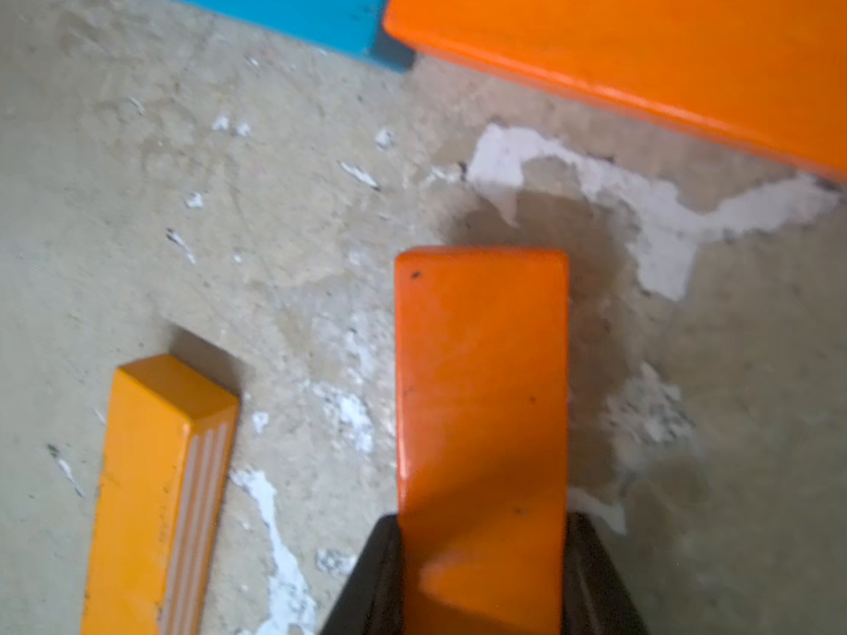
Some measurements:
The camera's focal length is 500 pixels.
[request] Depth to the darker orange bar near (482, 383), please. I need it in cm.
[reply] Depth: 8.3 cm.
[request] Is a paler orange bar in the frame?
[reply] Yes
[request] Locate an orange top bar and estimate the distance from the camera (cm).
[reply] (751, 20), 6.7 cm
